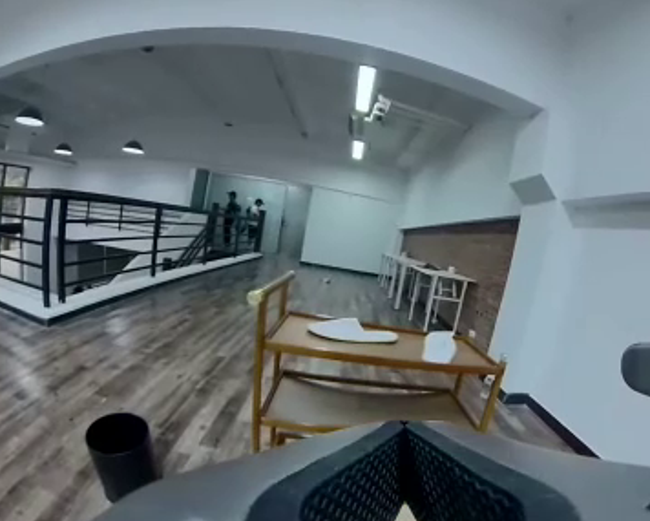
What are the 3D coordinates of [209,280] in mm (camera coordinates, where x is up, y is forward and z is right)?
(-273, 4120, -1714)

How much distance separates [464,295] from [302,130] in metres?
4.82

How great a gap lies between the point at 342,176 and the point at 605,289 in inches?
212.82

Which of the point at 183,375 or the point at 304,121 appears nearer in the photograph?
the point at 183,375

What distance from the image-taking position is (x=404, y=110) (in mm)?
3452

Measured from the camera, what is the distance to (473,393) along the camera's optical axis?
1654mm

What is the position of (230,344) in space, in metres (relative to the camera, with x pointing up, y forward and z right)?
(-0.639, 2.145, -0.754)

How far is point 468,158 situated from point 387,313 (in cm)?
236.3

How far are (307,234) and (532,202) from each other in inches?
189.79

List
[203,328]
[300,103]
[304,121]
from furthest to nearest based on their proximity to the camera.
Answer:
1. [304,121]
2. [300,103]
3. [203,328]

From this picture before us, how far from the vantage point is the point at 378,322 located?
324.5cm

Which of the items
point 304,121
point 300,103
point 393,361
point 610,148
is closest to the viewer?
point 393,361

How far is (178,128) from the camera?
19.182 feet

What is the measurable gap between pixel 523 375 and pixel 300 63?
438.9 cm

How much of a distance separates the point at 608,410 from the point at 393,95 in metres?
4.27

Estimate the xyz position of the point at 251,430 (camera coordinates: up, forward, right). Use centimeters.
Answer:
(-79.2, 120.9, -38.8)

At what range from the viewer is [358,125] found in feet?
14.41

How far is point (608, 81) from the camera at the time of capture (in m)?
0.99

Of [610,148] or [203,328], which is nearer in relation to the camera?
[610,148]

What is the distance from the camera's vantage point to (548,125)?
135.8cm

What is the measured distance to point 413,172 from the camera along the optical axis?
5.82 metres

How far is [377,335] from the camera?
2.656 ft

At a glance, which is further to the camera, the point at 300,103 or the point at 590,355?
the point at 300,103
